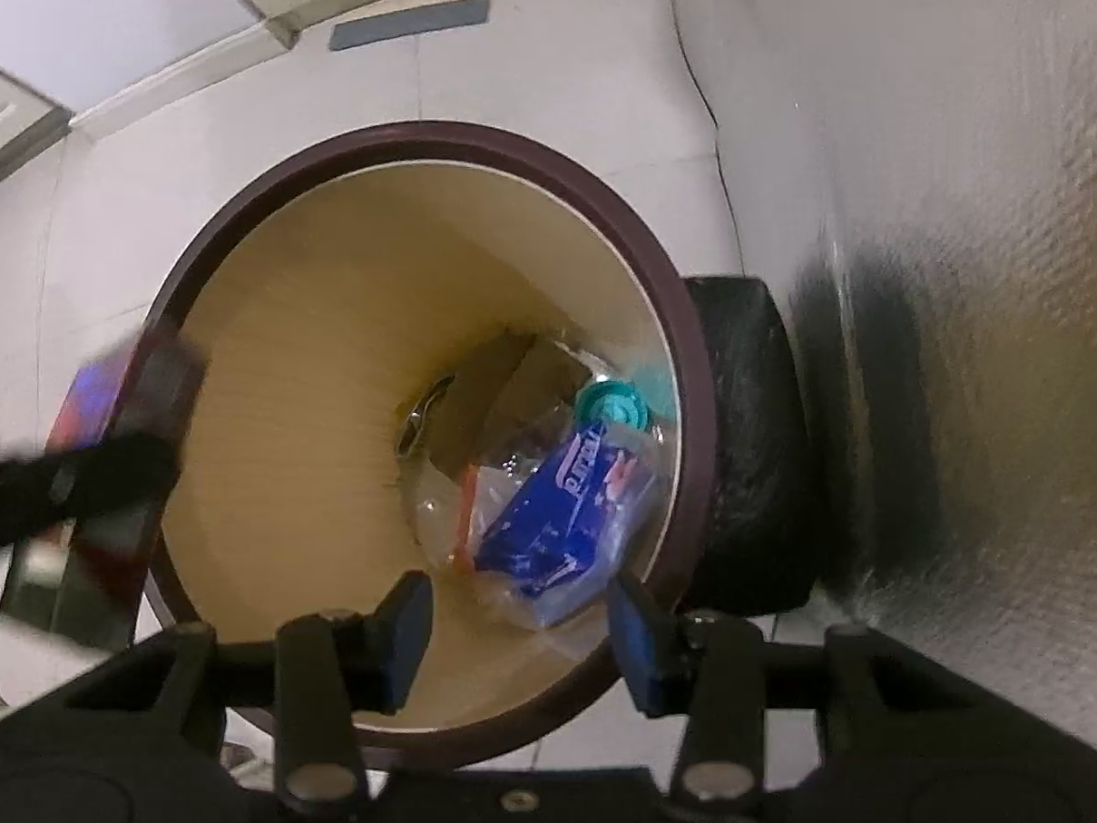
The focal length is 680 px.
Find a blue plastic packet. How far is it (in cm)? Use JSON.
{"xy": [558, 543], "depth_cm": 39.2}
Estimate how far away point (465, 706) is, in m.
0.239
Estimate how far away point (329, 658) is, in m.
0.084
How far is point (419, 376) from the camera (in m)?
0.467
